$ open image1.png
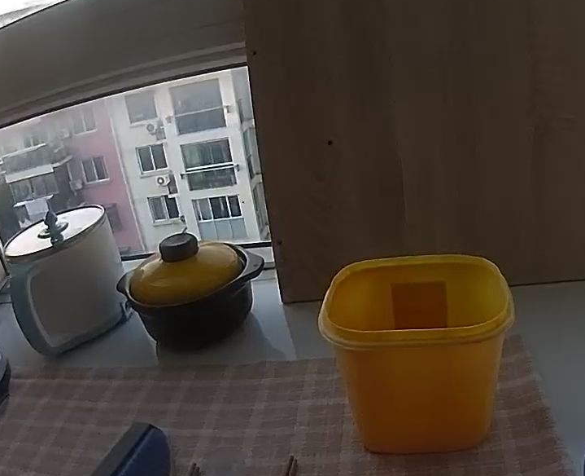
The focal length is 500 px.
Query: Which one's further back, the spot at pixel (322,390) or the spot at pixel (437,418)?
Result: the spot at pixel (322,390)
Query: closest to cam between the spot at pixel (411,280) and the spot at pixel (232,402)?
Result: the spot at pixel (411,280)
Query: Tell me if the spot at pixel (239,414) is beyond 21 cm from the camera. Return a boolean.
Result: true
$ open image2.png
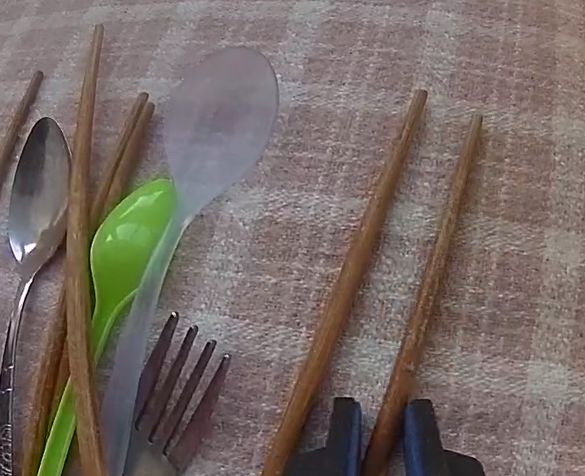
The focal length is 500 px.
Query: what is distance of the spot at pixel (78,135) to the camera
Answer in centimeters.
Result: 16.1 cm
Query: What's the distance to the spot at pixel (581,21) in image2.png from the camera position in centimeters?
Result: 15.2 cm
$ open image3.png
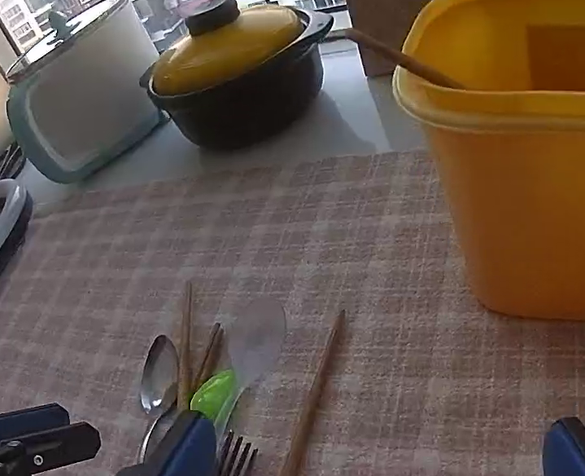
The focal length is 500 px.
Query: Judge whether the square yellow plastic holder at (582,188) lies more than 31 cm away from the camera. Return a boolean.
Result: false
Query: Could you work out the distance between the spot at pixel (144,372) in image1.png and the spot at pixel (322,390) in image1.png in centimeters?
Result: 22.9 cm
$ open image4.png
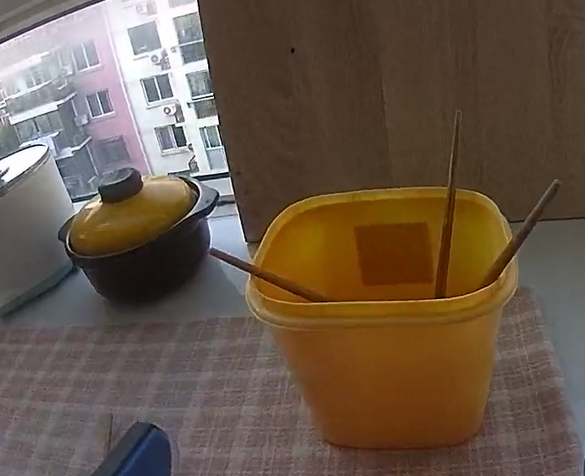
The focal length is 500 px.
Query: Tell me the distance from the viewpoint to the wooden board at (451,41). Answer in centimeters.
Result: 44.1 cm
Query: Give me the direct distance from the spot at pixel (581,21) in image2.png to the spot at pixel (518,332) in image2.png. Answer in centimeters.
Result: 12.1 cm
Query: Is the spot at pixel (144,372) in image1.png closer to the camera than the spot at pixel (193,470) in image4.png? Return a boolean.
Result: false
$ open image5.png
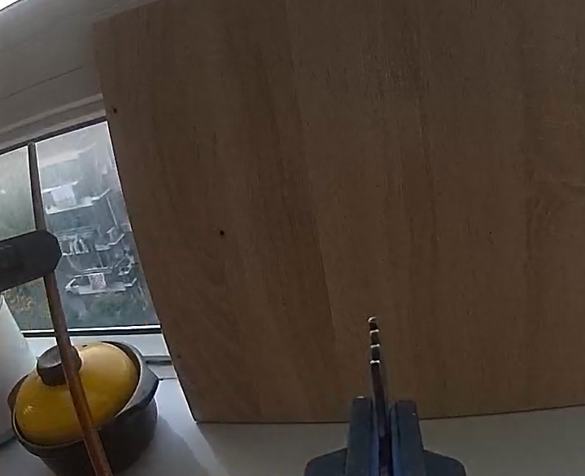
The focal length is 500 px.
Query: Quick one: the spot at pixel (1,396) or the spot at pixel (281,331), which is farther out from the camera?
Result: the spot at pixel (1,396)
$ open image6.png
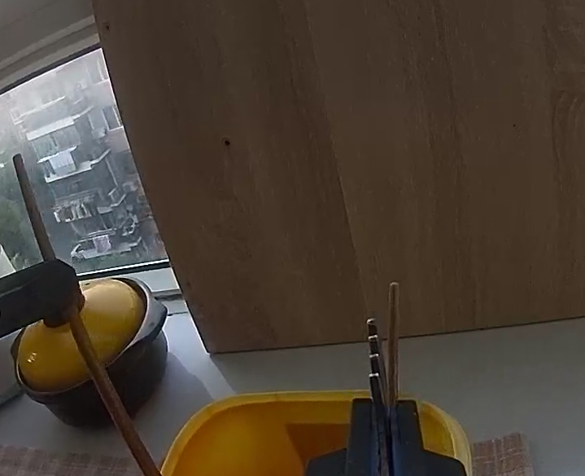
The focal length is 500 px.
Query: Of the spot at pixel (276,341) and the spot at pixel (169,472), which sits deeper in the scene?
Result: the spot at pixel (276,341)
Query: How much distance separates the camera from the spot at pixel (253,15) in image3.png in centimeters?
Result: 42.4 cm
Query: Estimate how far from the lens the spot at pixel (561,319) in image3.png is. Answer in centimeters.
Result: 22.6 cm
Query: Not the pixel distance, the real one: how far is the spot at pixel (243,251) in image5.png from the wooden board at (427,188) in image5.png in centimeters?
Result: 16.2 cm
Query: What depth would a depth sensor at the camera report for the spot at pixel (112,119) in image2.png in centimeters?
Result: 17.1 cm
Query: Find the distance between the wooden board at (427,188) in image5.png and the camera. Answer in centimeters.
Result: 37.5 cm
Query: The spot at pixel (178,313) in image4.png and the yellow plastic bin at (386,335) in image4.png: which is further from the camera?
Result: the spot at pixel (178,313) in image4.png
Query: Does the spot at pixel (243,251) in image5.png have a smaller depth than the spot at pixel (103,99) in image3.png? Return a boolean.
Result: true
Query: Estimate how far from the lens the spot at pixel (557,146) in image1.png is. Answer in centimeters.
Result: 55.0 cm
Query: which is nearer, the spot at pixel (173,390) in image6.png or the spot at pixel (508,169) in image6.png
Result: the spot at pixel (508,169) in image6.png
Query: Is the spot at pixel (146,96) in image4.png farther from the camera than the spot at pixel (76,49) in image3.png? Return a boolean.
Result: true
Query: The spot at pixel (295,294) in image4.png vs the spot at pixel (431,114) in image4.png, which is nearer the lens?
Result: the spot at pixel (295,294) in image4.png
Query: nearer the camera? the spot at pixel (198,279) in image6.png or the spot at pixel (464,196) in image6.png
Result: the spot at pixel (464,196) in image6.png
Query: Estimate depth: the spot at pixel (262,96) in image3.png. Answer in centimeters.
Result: 40.9 cm
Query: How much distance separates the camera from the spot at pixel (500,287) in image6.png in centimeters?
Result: 40.5 cm
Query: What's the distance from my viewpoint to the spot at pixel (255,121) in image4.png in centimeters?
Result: 51.4 cm
